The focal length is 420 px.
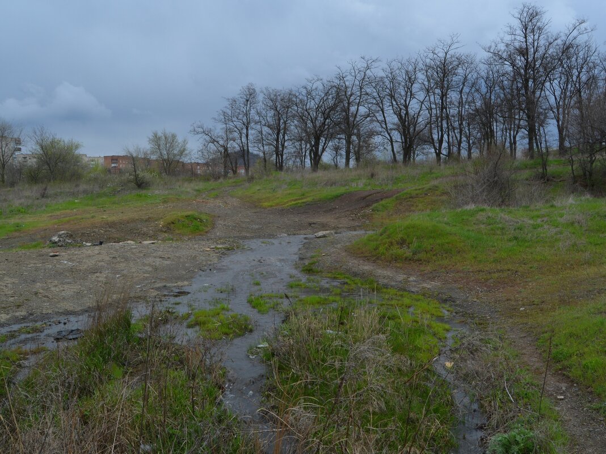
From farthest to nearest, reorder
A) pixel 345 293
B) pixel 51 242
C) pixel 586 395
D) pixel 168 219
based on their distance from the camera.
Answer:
pixel 168 219 → pixel 51 242 → pixel 345 293 → pixel 586 395

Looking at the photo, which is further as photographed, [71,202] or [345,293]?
[71,202]

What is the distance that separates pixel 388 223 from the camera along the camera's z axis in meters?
18.5

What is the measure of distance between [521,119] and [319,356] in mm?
29039

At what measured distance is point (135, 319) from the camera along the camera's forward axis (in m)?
6.93

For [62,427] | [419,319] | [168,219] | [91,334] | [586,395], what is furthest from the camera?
[168,219]

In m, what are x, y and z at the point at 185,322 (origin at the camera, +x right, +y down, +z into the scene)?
(-1.98, 1.61, 7.06)

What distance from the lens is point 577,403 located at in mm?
4477

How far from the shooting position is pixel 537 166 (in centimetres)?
2806

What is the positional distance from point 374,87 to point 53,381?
130 feet

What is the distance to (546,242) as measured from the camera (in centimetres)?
1071

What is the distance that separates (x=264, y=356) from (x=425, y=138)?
37.5 meters

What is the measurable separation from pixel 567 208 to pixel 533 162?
18176mm

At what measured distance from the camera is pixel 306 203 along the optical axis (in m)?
24.9

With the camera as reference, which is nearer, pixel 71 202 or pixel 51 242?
pixel 51 242

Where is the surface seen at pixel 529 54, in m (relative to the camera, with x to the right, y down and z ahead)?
(16.83, -12.81, 31.16)

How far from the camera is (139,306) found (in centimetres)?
796

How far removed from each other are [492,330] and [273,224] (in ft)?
47.2

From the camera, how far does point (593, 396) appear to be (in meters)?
4.51

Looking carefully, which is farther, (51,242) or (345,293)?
(51,242)

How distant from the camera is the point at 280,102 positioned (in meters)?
48.0

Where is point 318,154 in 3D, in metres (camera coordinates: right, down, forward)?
(1.54, -7.45, 43.06)

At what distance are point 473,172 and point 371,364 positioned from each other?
1527 centimetres
